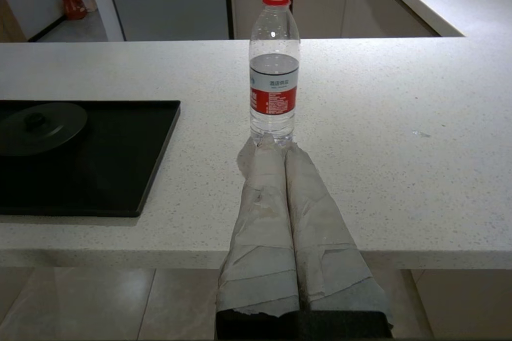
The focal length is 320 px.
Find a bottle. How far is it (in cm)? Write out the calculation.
Pixel: (275, 38)
Opposite edges: (250, 72), (298, 72)
Span in pixels = 298 - 250 = 48 px
True span ~ 6.0 cm
Distance from the camera = focal length * true span / span in pixels = 320 * 6.0 / 48 = 40.0 cm
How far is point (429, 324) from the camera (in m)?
1.046
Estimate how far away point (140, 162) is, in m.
0.444
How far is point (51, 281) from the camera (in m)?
1.191
